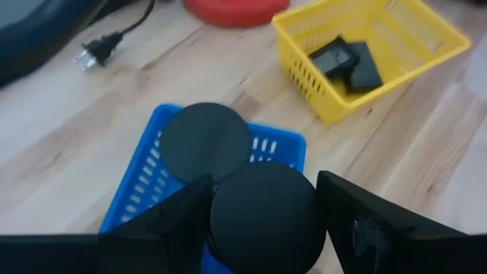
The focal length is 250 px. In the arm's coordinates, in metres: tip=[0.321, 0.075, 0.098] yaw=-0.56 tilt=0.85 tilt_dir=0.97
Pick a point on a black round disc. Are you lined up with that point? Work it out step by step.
Black round disc: pixel (262, 215)
Where the gripper would land if it went straight down: (267, 182)
Offset right in the picture ~ -0.005 m
Offset up in the picture ~ -0.017 m
Picture right, in the arm's axes = (cos(yaw), sin(yaw)) = (cos(-0.56), sin(-0.56)) = (0.847, -0.531)
Picture up, in the arm's axes = (-sin(yaw), cos(yaw)) = (0.531, 0.847)
Move = offset right * picture right + offset up * picture up = -0.005 * (0.847, -0.531) + (-0.017) * (0.531, 0.847) = (-0.013, -0.012) m
Target = tip + move = (0.321, 0.075) + (-0.013, -0.012) = (0.308, 0.063) m
Distance to move = sqrt((-0.013)**2 + (-0.012)**2) = 0.018 m
Lined up (within 0.02 m)? 0.018 < 0.02, so yes
